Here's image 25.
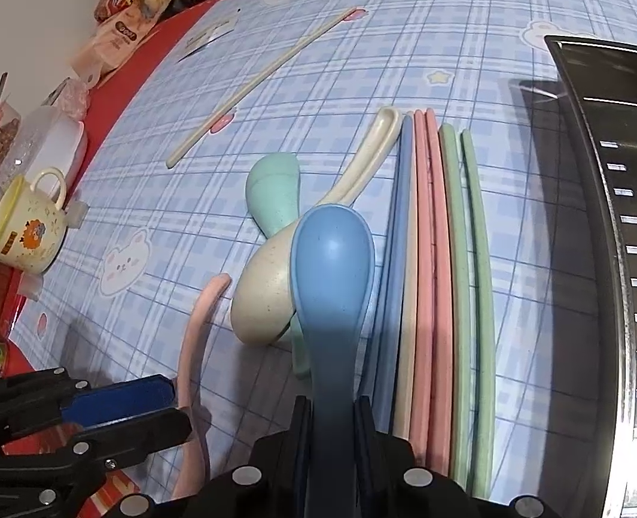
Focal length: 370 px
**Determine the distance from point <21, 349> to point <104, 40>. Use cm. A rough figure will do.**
From point <21, 349> to point <104, 40> it is 59 centimetres.

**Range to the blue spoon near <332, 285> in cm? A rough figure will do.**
Looking through the camera, the blue spoon near <332, 285> is about 15 centimetres away.

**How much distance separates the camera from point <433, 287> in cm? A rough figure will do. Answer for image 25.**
In camera coordinates, point <433, 287> has a depth of 15 centimetres.

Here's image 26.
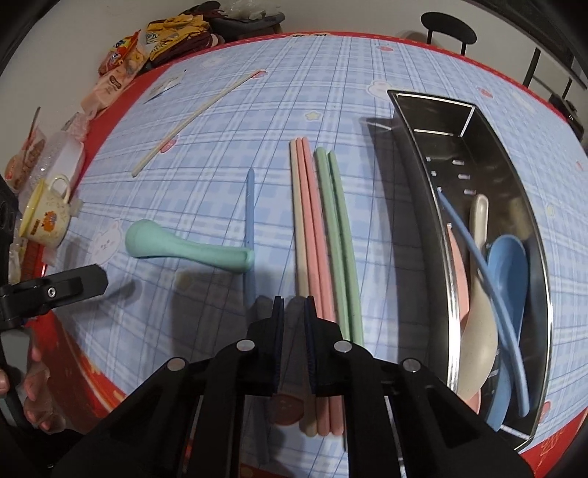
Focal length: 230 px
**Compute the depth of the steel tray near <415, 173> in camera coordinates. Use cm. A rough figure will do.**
The image puts the steel tray near <415, 173> at a depth of 13 centimetres.

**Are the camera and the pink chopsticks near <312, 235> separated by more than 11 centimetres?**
Yes

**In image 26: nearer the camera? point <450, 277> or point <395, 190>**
Of point <450, 277> and point <395, 190>, the camera is closer to point <450, 277>.

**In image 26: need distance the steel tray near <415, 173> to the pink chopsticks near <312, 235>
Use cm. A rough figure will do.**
Taking depth into account, the steel tray near <415, 173> and the pink chopsticks near <312, 235> are 8 centimetres apart.

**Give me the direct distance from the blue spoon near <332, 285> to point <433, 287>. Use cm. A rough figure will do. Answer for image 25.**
The distance of the blue spoon near <332, 285> from point <433, 287> is about 4 centimetres.

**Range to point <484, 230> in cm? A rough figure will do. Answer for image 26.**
The scene depth at point <484, 230> is 12 centimetres.

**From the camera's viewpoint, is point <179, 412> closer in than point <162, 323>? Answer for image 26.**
Yes

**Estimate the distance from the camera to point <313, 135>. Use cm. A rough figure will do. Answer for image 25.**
From the lens, point <313, 135> is about 23 centimetres away.

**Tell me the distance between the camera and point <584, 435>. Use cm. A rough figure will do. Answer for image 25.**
The camera sees point <584, 435> at a depth of 10 centimetres.

